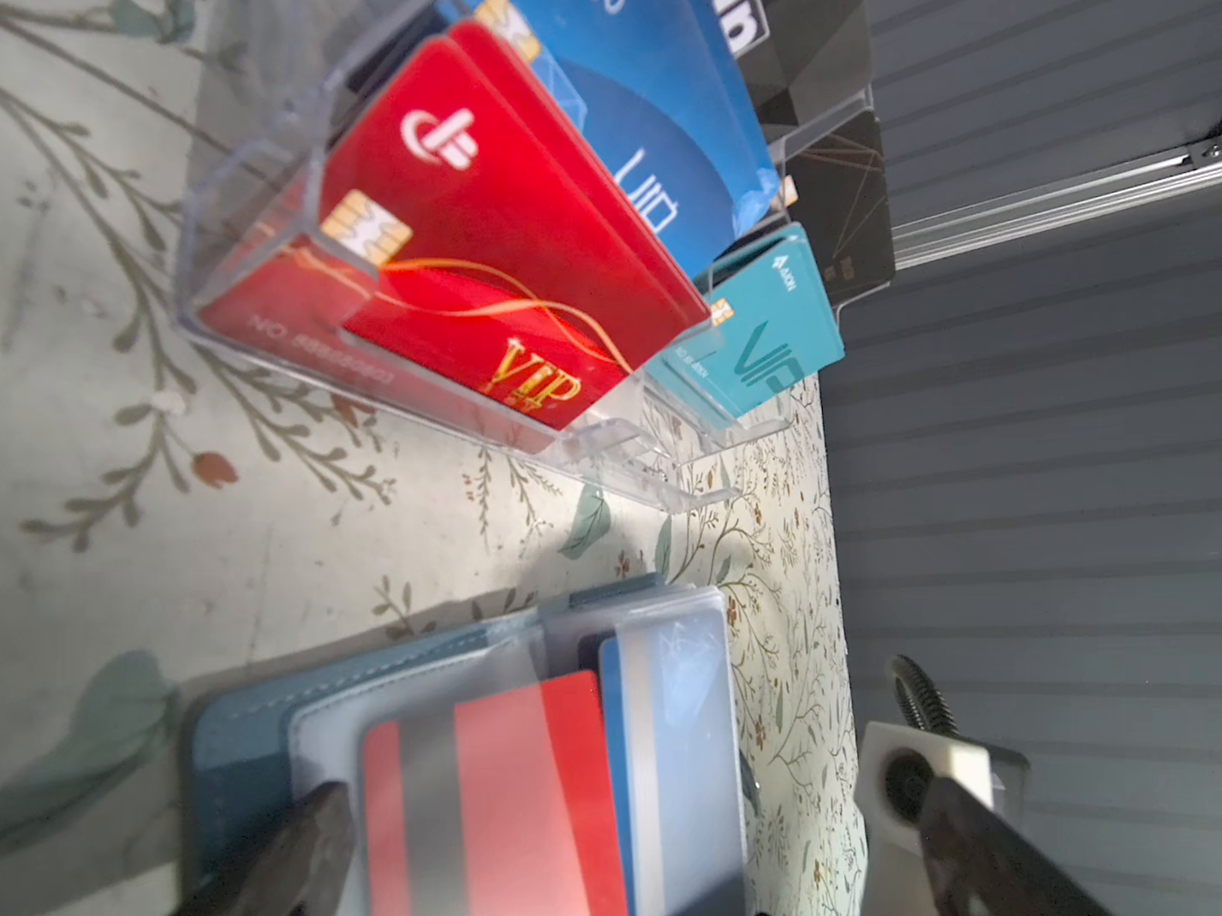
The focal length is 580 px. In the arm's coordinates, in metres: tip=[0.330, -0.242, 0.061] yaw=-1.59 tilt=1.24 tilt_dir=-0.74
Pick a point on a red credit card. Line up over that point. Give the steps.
Red credit card: pixel (497, 891)
Where the gripper would land: (445, 799)
Error right in the picture ≈ 0.013 m
Error up in the picture ≈ -0.018 m
Picture right, in the arm's axes = (cos(yaw), sin(yaw)) = (cos(-1.59), sin(-1.59)) = (-0.019, -1.000)
Picture up, in the arm's axes = (-sin(yaw), cos(yaw)) = (1.000, -0.019)
Move = error right × picture right + error up × picture up = 0.013 × (-0.019, -1.000) + (-0.018) × (1.000, -0.019) = (-0.018, -0.013) m
New position = tip + move = (0.330, -0.242) + (-0.018, -0.013) = (0.312, -0.255) m
Distance to move = √((-0.018)² + (-0.013)²) = 0.022 m
Lined up before moving (within 0.02 m)? 0.022 ≥ 0.02, so no
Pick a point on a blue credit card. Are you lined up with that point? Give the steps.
Blue credit card: pixel (634, 67)
Where the gripper would land: (445, 799)
Error right in the picture ≈ -0.029 m (measured in the arm's xy plane; from this camera angle, the point appears right of the landing spot)
Error up in the picture ≈ 0.111 m
Picture right, in the arm's axes = (cos(yaw), sin(yaw)) = (cos(-1.59), sin(-1.59)) = (-0.019, -1.000)
Picture up, in the arm's axes = (-sin(yaw), cos(yaw)) = (1.000, -0.019)
Move = error right × picture right + error up × picture up = -0.029 × (-0.019, -1.000) + 0.111 × (1.000, -0.019) = (0.112, 0.027) m
New position = tip + move = (0.330, -0.242) + (0.112, 0.027) = (0.442, -0.215) m
Distance to move = √(0.112² + 0.027²) = 0.115 m
Lined up (within 0.02 m)? 0.115 ≥ 0.02, so no
